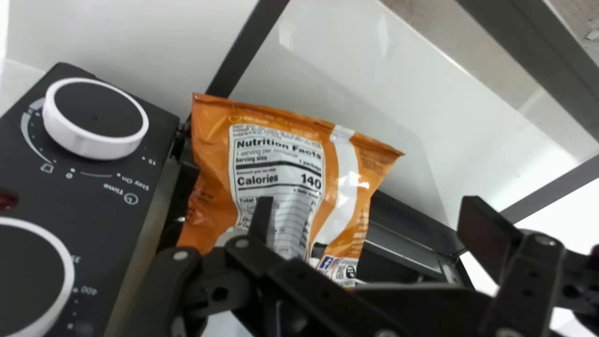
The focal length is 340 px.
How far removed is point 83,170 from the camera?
0.511 feet

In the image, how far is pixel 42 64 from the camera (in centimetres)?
21.2

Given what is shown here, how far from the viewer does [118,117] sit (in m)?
0.165

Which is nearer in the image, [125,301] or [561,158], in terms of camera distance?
[125,301]

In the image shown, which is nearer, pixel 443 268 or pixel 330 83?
pixel 330 83

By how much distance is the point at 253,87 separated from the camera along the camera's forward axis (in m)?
0.201

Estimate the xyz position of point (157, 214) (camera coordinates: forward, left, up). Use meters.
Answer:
(0.171, 0.072, -0.022)

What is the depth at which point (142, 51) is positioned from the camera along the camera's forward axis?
8.51 inches

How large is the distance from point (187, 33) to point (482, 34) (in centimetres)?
17.0

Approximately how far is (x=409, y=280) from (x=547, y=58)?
8.40 inches

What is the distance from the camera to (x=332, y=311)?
78 mm

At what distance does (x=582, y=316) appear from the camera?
0.374 feet

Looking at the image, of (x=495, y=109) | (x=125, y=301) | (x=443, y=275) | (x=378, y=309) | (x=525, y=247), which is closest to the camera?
(x=378, y=309)

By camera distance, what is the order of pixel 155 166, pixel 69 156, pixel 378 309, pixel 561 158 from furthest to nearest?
1. pixel 561 158
2. pixel 155 166
3. pixel 69 156
4. pixel 378 309

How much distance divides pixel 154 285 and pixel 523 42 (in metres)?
0.209

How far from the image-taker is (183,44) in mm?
217

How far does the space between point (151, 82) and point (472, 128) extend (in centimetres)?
21.6

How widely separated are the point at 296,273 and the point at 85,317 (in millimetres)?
83

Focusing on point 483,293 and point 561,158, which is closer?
point 483,293

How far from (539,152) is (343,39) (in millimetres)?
168

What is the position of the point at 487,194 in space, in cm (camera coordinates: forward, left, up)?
(27.5, -14.9, -1.9)

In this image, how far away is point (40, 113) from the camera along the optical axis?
0.161 m

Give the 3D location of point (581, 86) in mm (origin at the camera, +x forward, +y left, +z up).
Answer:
(205, -167, 50)
